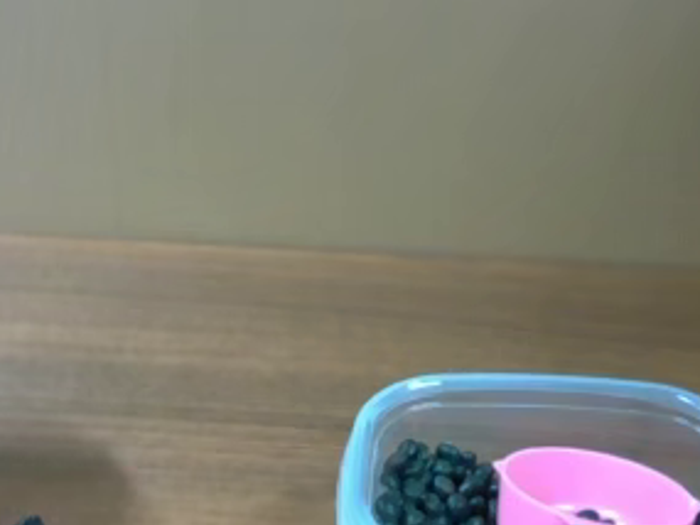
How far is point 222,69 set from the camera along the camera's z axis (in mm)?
591

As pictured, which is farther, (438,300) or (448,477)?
(438,300)

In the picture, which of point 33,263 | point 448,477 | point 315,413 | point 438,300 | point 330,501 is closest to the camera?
point 448,477

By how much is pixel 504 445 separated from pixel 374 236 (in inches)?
12.44

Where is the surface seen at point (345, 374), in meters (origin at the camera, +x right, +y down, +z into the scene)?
(-0.001, 0.066, 0.474)

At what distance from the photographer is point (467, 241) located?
0.629m

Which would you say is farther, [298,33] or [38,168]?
[38,168]

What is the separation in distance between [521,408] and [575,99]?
31.6 cm

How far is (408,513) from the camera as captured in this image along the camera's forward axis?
29.6cm

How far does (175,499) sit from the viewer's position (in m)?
0.378

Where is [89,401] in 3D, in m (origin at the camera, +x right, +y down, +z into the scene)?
(-0.139, 0.075, 0.448)

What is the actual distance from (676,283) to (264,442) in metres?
0.354

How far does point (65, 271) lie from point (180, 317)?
0.113 metres

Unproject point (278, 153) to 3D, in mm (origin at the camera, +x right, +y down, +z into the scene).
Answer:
(-51, -82, 614)

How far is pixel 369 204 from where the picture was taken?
624 millimetres

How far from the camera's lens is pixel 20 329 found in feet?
1.696

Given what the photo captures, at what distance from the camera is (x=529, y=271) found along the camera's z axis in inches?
23.90

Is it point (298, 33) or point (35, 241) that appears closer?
point (298, 33)

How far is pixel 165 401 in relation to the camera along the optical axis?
1.470 ft

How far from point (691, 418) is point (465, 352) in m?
0.193

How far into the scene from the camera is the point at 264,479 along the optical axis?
39.0cm

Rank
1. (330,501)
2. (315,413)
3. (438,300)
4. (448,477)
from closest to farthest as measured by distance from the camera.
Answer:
1. (448,477)
2. (330,501)
3. (315,413)
4. (438,300)

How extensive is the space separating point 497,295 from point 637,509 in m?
0.270
